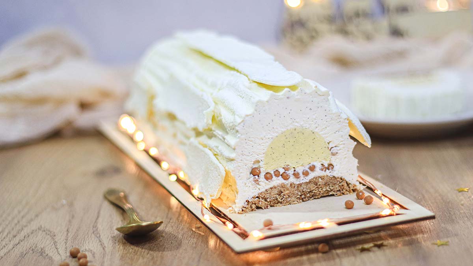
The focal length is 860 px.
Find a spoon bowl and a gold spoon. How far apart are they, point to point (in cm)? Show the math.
Spoon bowl: at (139, 228), depth ≈ 59.8 cm
Gold spoon: at (132, 214), depth ≈ 63.2 cm
Offset across the image ≈ 1.1 cm
Depth offset = 63.2 - 59.8 = 3.4 cm
Total distance = √(offset across the image² + depth offset²) = √(1.1² + 3.4²) = 3.6 cm
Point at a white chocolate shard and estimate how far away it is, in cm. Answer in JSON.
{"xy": [241, 58], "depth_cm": 68.5}
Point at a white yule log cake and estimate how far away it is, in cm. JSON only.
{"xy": [244, 123], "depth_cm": 59.8}
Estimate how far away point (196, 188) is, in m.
0.650
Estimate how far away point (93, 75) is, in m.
0.894
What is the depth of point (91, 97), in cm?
90.4
